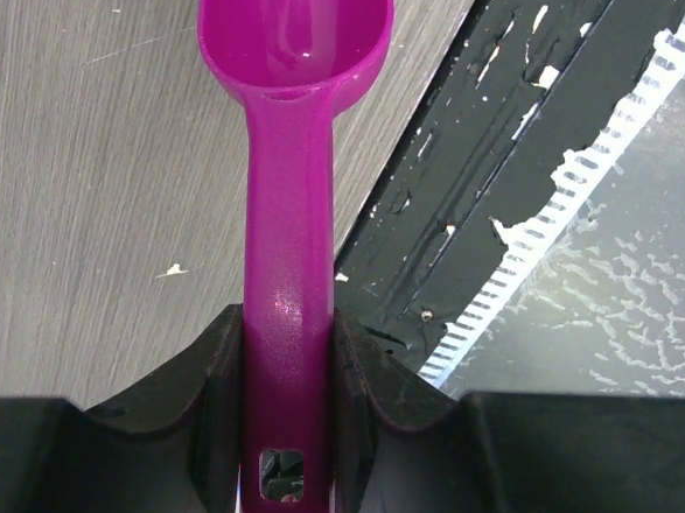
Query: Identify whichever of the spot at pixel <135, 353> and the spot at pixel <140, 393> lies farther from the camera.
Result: It would be the spot at pixel <135, 353>.
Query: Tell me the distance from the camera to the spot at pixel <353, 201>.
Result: 0.331m.
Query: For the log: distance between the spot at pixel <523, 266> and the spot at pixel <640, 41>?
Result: Just about 0.153m.
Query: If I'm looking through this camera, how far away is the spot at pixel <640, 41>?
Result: It's about 0.296m away.
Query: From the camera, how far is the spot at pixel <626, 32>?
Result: I'd say 0.293m.
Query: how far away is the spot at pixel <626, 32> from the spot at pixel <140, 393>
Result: roughly 0.322m
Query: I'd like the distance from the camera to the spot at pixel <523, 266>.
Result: The depth is 0.372m.
